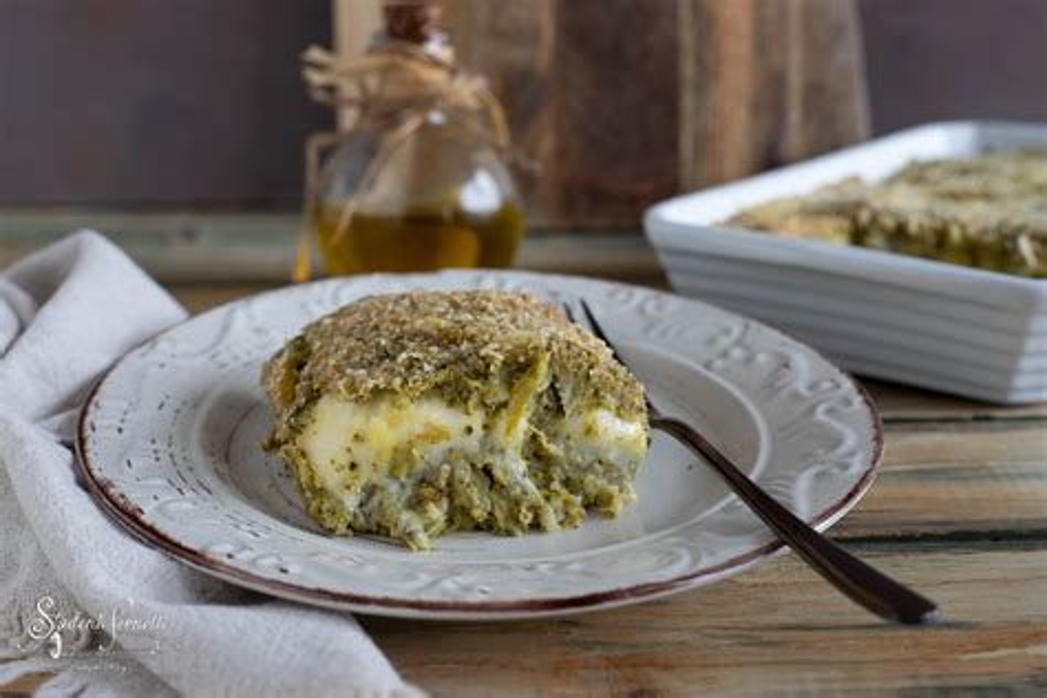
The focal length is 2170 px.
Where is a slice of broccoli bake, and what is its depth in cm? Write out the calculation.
Location: (453, 416)
Endpoints: (272, 403), (643, 425)
Size in pixels = √((643 − 272)² + (425 − 403)²) = 372 px
True size ≈ 11.0 cm
Depth = focal length × true size ÷ size in pixels = 2170 × 11.0 ÷ 372 = 64.2 cm
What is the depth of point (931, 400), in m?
0.78
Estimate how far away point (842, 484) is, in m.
0.64
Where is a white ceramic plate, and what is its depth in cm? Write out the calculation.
Location: (630, 557)
Endpoints: (87, 464), (875, 451)
Size in pixels = √((875 − 87)² + (464 − 451)²) = 788 px
True size ≈ 24.1 cm
Depth = focal length × true size ÷ size in pixels = 2170 × 24.1 ÷ 788 = 66.4 cm
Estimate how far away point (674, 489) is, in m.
0.67
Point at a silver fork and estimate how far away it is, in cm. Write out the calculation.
Location: (783, 520)
Endpoints: (562, 303), (924, 621)
Size in pixels = √((924 − 562)² + (621 − 303)²) = 482 px
True size ≈ 12.8 cm
Depth = focal length × true size ÷ size in pixels = 2170 × 12.8 ÷ 482 = 57.6 cm
